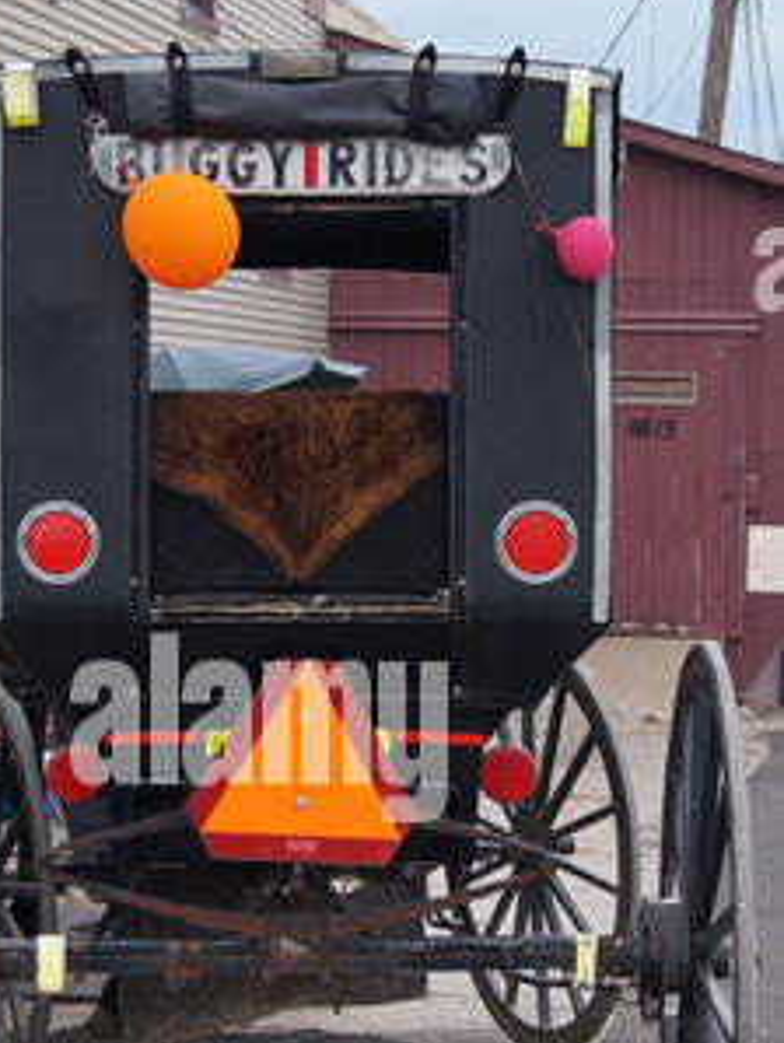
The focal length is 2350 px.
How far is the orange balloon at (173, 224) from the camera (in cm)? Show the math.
Opposite edges: (181, 172), (181, 292)
Actual span ~ 27.2 cm
Span in pixels = 292 - 172 = 120 px
Distance from the camera = focal length * actual span / span in pixels = 2350 * 27.2 / 120 = 532.7 cm
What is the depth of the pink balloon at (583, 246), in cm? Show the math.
Opposite edges: (583, 215), (583, 284)
Actual span ~ 16.1 cm
Span in pixels = 284 - 215 = 69 px
Distance from the camera = focal length * actual span / span in pixels = 2350 * 16.1 / 69 = 548.3 cm
